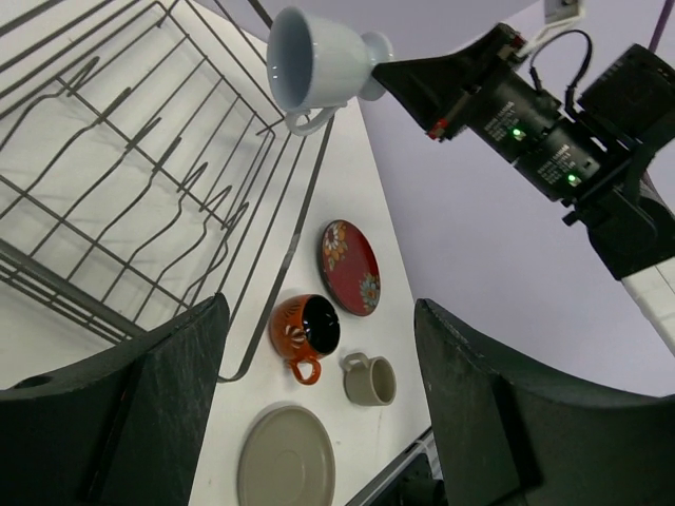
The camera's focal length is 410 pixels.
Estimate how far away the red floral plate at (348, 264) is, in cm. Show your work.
Physical size ≈ 15.9 cm
Edge pixels: (328, 225), (371, 312)
Size in pixels = √((371 − 328)² + (312 − 225)²) = 97 px
Depth = focal length × physical size ÷ size in pixels = 410 × 15.9 ÷ 97 = 67.2 cm
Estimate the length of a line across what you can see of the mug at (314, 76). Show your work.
Physical size ≈ 11.2 cm
Edge pixels: (267, 62), (380, 96)
Size in pixels = √((380 − 267)² + (96 − 62)²) = 118 px
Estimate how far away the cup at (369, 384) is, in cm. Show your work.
Physical size ≈ 6.4 cm
Edge pixels: (369, 358), (369, 405)
Size in pixels = 405 − 358 = 47 px
Depth = focal length × physical size ÷ size in pixels = 410 × 6.4 ÷ 47 = 55.8 cm
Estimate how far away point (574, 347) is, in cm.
73.8
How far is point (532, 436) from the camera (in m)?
0.060
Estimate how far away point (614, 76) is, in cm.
30.7
